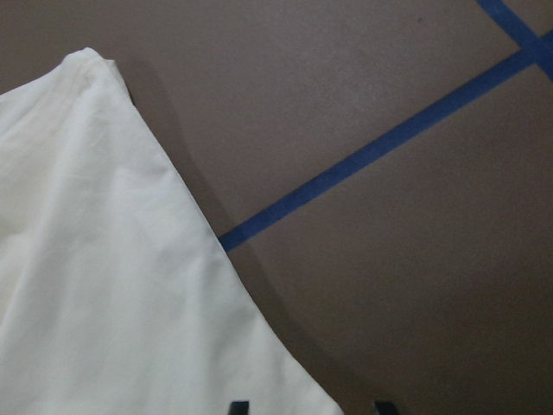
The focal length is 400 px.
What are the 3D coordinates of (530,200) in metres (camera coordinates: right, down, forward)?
(0.118, -0.003, 0.186)

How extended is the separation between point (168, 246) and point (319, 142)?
10.1cm

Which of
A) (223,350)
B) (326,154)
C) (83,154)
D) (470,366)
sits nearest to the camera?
(470,366)

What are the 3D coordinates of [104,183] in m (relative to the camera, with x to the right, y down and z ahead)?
(-0.103, -0.013, 0.239)

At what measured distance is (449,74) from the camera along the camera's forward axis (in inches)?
8.30

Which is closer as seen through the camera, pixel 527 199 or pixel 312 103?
pixel 527 199

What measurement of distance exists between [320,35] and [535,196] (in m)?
0.145

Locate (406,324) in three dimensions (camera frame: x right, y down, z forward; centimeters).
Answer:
(6.1, 5.6, 18.8)

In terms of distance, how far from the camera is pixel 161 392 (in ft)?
0.657

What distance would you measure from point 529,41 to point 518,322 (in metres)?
0.140

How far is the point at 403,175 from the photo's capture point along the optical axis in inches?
8.07

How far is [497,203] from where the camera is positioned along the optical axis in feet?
0.623

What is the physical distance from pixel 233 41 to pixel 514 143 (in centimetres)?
17.2

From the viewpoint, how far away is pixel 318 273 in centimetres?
20.5

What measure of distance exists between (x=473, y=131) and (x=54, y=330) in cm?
24.8

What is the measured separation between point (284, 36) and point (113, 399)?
226mm

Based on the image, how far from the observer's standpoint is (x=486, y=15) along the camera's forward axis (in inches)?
8.38

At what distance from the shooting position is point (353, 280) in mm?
200

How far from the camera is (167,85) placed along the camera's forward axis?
26.1 centimetres

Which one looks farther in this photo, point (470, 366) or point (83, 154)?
point (83, 154)

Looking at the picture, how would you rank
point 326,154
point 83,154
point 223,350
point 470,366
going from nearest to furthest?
point 470,366 < point 223,350 < point 326,154 < point 83,154

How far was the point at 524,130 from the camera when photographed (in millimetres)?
194

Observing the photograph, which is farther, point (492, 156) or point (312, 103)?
point (312, 103)
